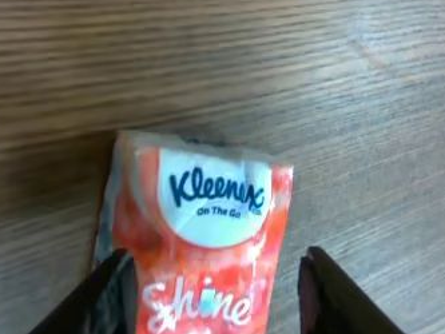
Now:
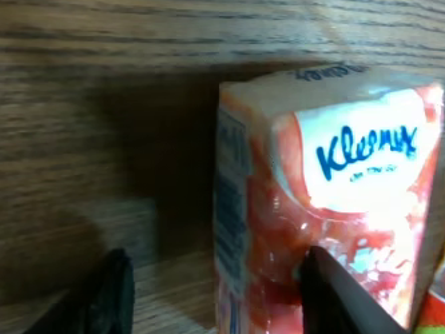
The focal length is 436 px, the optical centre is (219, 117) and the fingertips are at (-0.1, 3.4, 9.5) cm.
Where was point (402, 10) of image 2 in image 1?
[419, 35]
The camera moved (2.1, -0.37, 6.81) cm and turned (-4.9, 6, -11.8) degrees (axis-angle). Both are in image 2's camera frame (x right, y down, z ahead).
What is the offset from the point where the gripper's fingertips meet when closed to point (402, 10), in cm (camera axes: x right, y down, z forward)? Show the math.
In image 1: (419, 35)
Lens distortion: small
Without the rotation = (419, 35) rotated by (4.9, -6, 11.8) degrees = (385, 38)
Parallax in y = 38 − 10 = 28 px
Pixels from centre = 38 − 117 = -79 px
Depth = (focal length × move down − pixels from centre × move ahead) ÷ parallax = (436 × (-0.37) − (-79) × 6.81) ÷ 28 = (-161.32 − (-537.99)) ÷ 28 = 376.67 ÷ 28 = 13.5 cm
Right of the camera = (x − centre x) × depth ÷ focal length = (402 − 219) × 13.5 ÷ 436 = 5.7 cm
Down from the camera = (y − centre y) × depth ÷ focal length = (10 − 117) × 13.5 ÷ 436 = -3.3 cm
Offset = (right, down, depth) − fingertips = (5.7, -3.3, 13.5) − (-0.1, 3.4, 9.5) = (5.8, -6.7, 4.0) cm
Would the fingertips close on that exact spot? no
